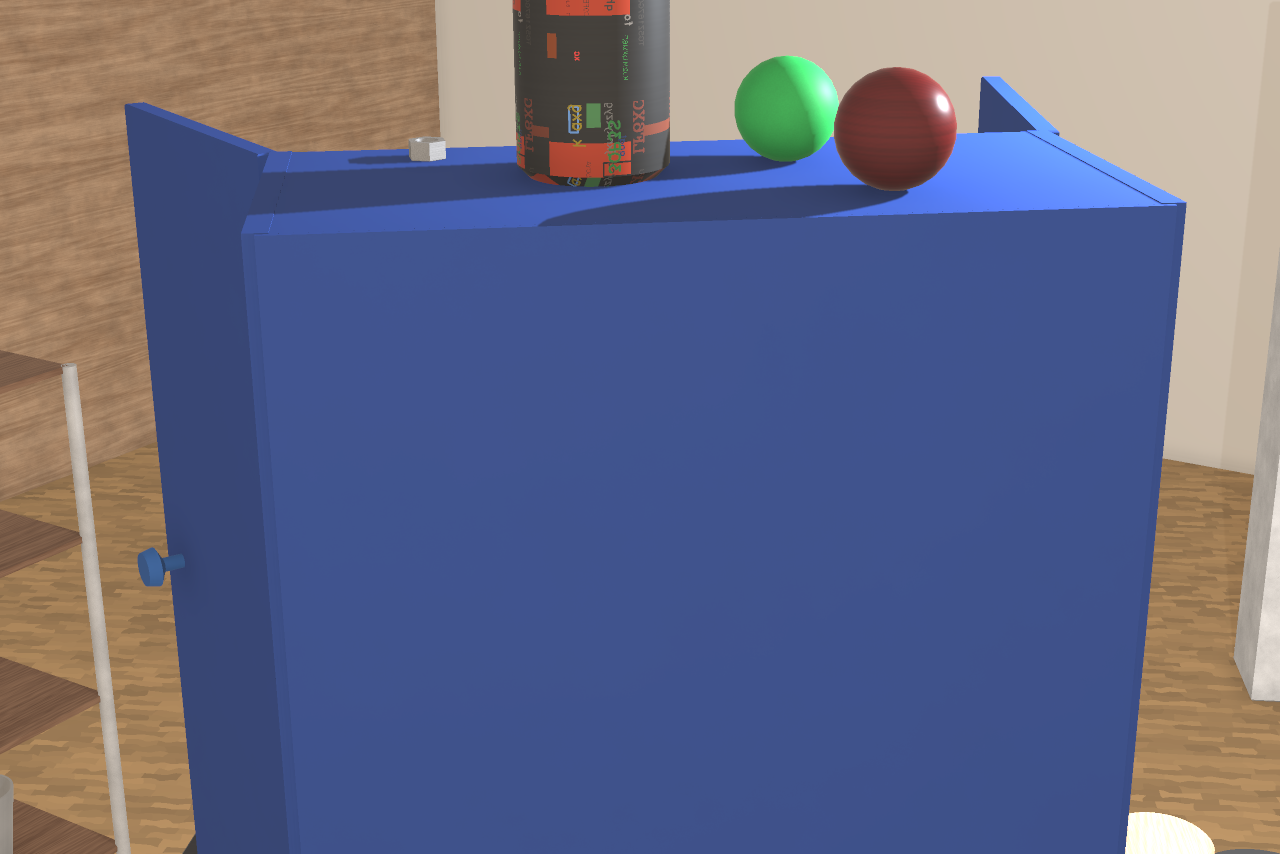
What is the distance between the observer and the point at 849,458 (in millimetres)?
912

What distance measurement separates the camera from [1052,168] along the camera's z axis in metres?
0.978

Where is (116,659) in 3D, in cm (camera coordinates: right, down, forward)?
(-103.5, 46.0, 360.7)

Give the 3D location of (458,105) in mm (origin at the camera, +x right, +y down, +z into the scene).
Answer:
(-552, -978, 5549)

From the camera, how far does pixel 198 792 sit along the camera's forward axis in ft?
4.443

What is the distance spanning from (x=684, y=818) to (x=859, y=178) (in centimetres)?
34.7

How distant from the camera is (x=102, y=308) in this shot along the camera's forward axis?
4586mm

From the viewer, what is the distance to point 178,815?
3055mm

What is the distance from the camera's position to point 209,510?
1212mm

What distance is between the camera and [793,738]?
3.150 ft

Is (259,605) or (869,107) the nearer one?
(869,107)

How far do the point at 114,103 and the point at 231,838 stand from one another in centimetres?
352.6

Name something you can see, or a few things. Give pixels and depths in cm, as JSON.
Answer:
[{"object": "nut", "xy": [427, 149], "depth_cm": 100.3}]

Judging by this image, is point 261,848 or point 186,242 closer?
point 186,242

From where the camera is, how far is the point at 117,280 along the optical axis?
4.612 meters

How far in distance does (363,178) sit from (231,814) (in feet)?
1.793

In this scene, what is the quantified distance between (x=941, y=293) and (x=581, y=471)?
196 mm
